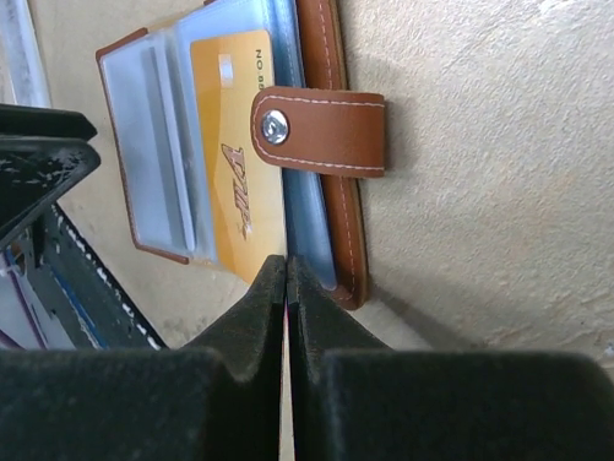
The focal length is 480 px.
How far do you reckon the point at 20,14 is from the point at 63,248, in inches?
7 in
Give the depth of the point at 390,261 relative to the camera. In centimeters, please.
14 cm
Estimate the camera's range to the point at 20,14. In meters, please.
0.30 m
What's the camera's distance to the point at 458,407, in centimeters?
3 cm
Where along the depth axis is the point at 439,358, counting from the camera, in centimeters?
3 cm
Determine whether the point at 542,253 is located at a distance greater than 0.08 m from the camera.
yes
